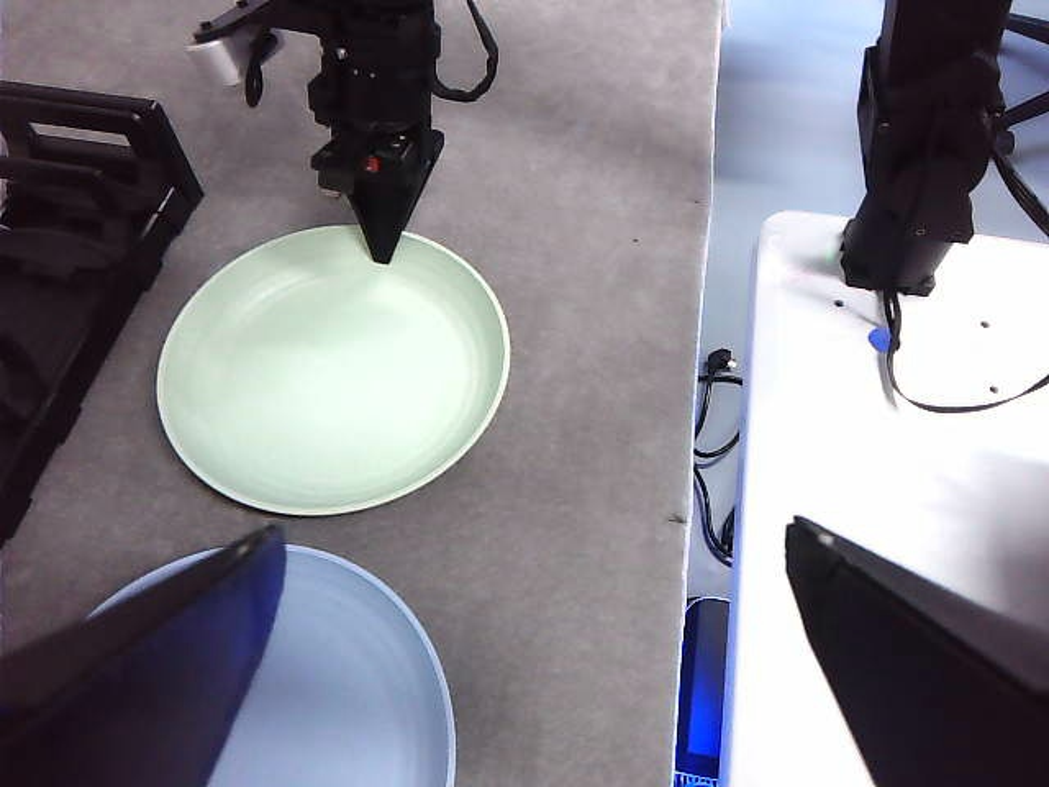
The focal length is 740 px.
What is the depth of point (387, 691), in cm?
35.4
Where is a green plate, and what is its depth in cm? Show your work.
Location: (330, 377)
Endpoints: (160, 413), (506, 326)
Size in the image = sqrt((506 - 160)^2 + (413 - 326)^2) = 357 px
Actual size: about 20.1 cm
Distance from the camera = focal length * actual size / size in the image = 740 * 20.1 / 357 = 41.7 cm
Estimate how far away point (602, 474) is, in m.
0.423
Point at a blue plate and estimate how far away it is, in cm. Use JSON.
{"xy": [353, 691], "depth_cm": 35.6}
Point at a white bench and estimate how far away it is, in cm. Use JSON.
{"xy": [885, 494], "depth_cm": 42.2}
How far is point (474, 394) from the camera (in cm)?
44.6
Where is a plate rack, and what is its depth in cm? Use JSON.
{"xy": [66, 215], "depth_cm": 48.4}
